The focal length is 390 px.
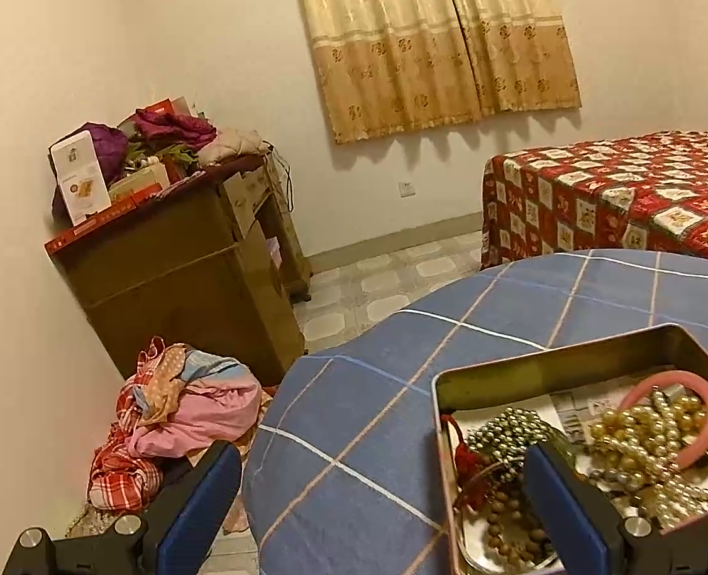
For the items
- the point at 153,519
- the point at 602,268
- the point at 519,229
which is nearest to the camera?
the point at 153,519

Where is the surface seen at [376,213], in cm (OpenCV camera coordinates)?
(12.9, -43.2, 222.3)

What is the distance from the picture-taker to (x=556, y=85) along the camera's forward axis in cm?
184.4

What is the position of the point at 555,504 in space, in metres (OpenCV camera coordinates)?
(0.050, 0.053, 0.076)

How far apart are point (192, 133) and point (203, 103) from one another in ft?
2.461

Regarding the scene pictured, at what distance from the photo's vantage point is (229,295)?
1.060 m

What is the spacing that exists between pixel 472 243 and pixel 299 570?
6.958ft

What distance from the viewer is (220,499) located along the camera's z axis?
86mm

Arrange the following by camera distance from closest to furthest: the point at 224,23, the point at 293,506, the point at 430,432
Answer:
the point at 293,506, the point at 430,432, the point at 224,23

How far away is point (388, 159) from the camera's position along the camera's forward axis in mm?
2094

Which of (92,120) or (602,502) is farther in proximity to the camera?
(92,120)

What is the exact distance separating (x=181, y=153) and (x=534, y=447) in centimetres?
140.6

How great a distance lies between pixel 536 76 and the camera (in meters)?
1.822

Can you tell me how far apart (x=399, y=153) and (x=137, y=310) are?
159.7 centimetres

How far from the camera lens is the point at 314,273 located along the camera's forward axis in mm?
2307

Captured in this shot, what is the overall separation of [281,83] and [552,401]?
208.1cm

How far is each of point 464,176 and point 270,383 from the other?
5.355ft

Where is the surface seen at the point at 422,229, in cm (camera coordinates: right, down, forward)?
(40.0, -34.8, 226.3)

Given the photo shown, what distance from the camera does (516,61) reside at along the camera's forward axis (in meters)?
1.775

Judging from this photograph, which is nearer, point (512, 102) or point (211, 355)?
point (211, 355)

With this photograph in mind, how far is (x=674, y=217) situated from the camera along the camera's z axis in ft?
1.605

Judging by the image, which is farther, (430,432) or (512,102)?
(512,102)

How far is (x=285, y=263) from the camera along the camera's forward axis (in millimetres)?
1916
